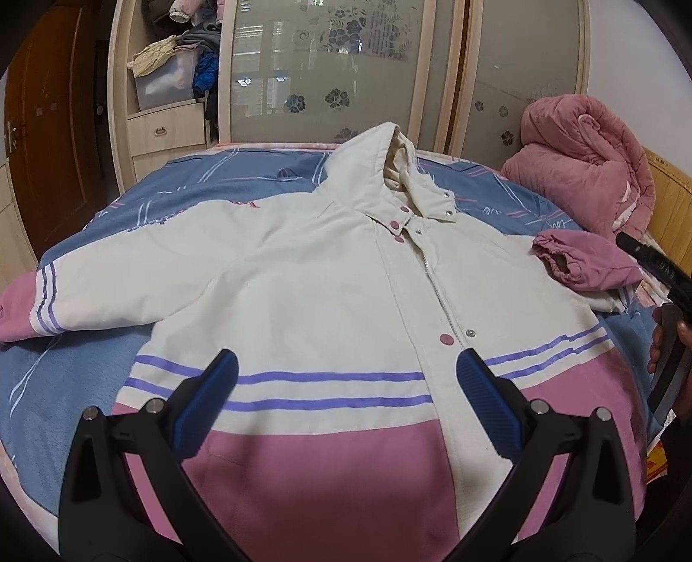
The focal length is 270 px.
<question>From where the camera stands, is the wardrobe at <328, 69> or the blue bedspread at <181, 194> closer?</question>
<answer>The blue bedspread</answer>
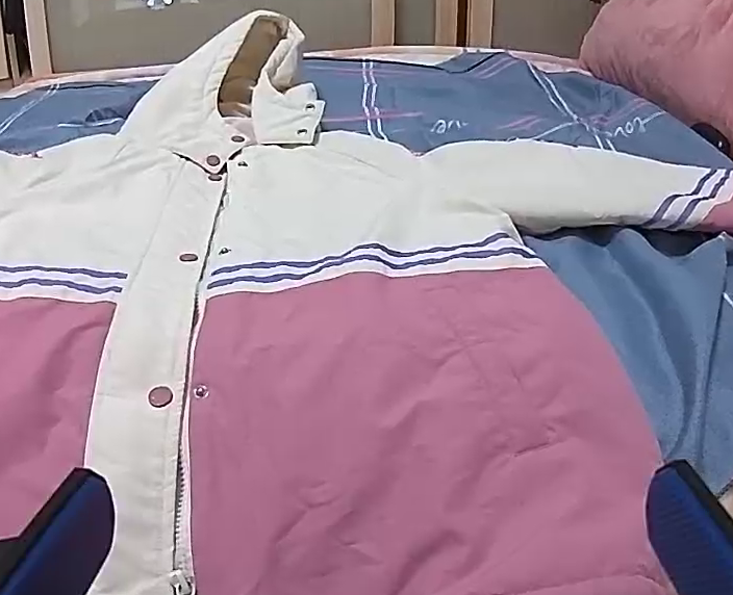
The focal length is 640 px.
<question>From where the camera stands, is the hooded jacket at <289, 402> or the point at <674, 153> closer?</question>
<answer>The hooded jacket at <289, 402></answer>
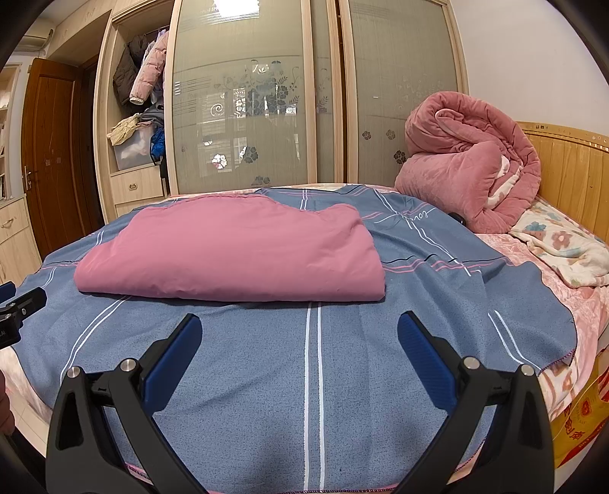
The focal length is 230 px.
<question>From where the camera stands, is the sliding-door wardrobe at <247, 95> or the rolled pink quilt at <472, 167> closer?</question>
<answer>The rolled pink quilt</answer>
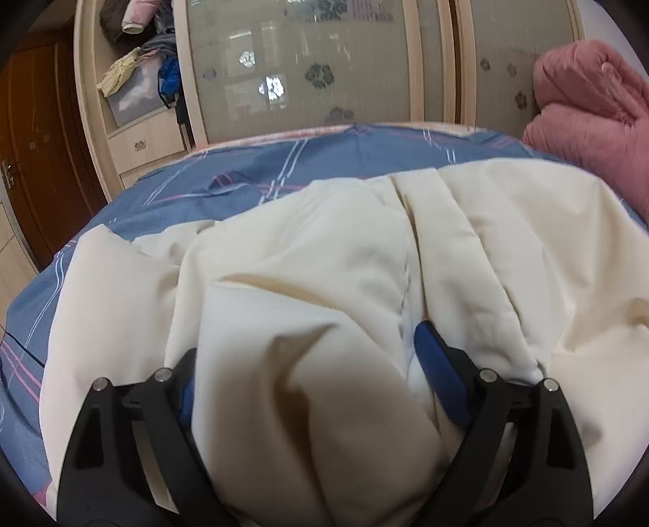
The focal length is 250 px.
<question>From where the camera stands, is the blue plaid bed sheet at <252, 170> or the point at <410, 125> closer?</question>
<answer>The blue plaid bed sheet at <252, 170></answer>
